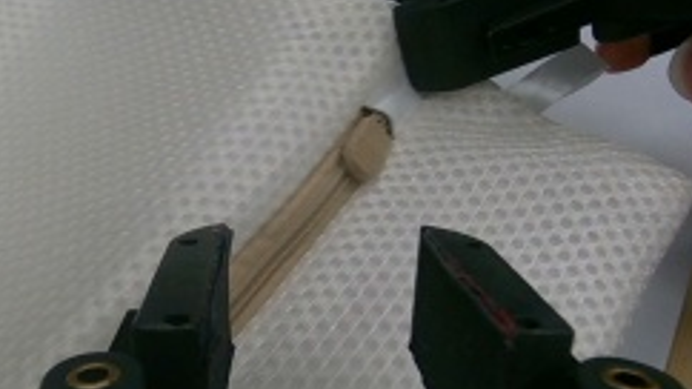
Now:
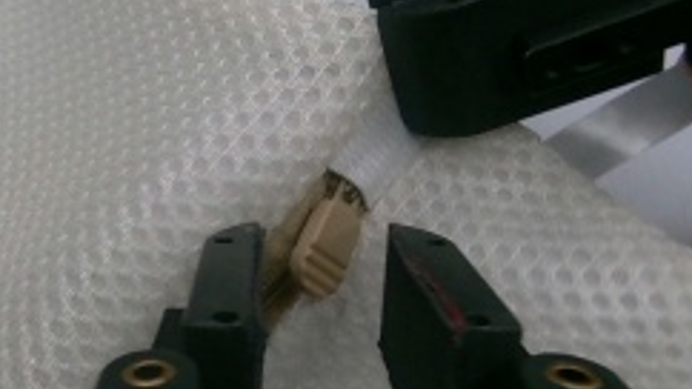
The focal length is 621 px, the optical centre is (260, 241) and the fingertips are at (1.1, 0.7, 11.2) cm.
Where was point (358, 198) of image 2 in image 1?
[386, 124]
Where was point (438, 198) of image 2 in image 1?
[442, 128]
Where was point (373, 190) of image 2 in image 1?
[396, 119]
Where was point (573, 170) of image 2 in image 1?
[526, 107]
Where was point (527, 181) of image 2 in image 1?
[500, 115]
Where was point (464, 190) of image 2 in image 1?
[459, 122]
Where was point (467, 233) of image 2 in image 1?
[467, 161]
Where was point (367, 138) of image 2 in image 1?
[386, 86]
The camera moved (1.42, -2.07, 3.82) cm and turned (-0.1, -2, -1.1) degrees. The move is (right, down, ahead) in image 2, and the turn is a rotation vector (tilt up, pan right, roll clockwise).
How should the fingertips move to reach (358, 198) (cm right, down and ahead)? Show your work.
Match in image 1: (386, 124)
Lens distortion: small
Without the rotation = (386, 124) rotated by (0.1, 2, 1.1) degrees = (411, 125)
Disparity in y = 125 − 198 = -73 px
Pixels from centre = 125 − 241 = -116 px
Depth = (focal length × move down − pixels from centre × move ahead) / disparity = (621 × (-2.07) − (-116) × 3.82) / (-73) = (-1285.47 − (-443.12)) / (-73) = -842.35 / (-73) = 11.5 cm
Right of the camera = (x − centre x) × depth / focal length = (358 − 260) × 11.5 / 621 = 1.8 cm
Down from the camera = (y − centre y) × depth / focal length = (198 − 241) × 11.5 / 621 = -0.8 cm
From the fingertips = (right, down, depth) − fingertips = (1.8, -0.8, 11.5) − (1.1, 0.7, 11.2) = (0.7, -1.5, 0.3) cm
Between the fingers? maybe
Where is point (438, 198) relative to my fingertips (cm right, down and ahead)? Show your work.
Match in image 1: (442, 128)
Lens distortion: small
Without the rotation = (442, 128) rotated by (0.1, 2, 1.1) degrees = (468, 129)
Disparity in y = 129 − 198 = -69 px
Pixels from centre = 129 − 241 = -112 px
Depth = (focal length × move down − pixels from centre × move ahead) / disparity = (621 × (-2.07) − (-112) × 3.82) / (-69) = (-1285.47 − (-427.84)) / (-69) = -857.63 / (-69) = 12.4 cm
Right of the camera = (x − centre x) × depth / focal length = (438 − 260) × 12.4 / 621 = 3.6 cm
Down from the camera = (y − centre y) × depth / focal length = (198 − 241) × 12.4 / 621 = -0.9 cm
From the fingertips = (right, down, depth) − fingertips = (3.6, -0.9, 12.4) − (1.1, 0.7, 11.2) = (2.5, -1.6, 1.2) cm
Between the fingers? no
